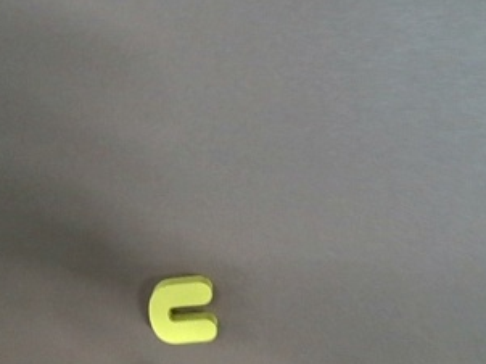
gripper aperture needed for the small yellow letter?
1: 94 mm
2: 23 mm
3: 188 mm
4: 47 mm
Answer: 2
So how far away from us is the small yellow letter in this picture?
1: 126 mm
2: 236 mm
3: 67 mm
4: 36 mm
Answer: 2
